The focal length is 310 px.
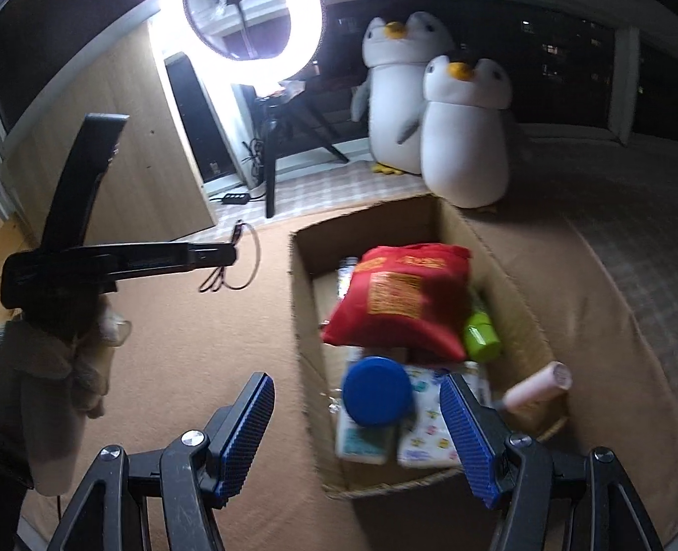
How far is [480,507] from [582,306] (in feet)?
0.724

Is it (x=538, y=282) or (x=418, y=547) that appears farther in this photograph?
(x=538, y=282)

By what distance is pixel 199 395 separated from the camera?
11.09 inches

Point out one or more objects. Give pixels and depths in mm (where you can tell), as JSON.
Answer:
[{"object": "pink tube", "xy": [537, 383], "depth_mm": 151}, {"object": "blue lid", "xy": [378, 391], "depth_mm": 188}, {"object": "red pouch", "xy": [403, 296], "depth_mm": 213}, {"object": "green bottle", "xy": [480, 334], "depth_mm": 214}, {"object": "hair band", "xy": [248, 264]}]

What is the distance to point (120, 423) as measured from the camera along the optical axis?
0.895 ft

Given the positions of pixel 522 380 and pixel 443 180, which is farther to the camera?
pixel 443 180

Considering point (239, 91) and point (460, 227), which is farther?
point (239, 91)

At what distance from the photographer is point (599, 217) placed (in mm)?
319

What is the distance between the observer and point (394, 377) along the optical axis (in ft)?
0.614

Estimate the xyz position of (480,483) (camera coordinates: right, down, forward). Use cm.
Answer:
(3.8, 5.6, 6.2)

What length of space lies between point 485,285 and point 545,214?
20.1 centimetres

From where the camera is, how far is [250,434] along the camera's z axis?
85 millimetres

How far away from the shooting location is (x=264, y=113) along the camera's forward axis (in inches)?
17.12

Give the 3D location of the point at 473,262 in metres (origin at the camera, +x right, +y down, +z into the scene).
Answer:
(0.125, -0.013, 0.267)

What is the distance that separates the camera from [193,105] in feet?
1.650

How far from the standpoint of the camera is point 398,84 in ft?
1.238

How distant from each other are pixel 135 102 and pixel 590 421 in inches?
28.63

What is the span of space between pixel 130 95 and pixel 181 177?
0.190 metres
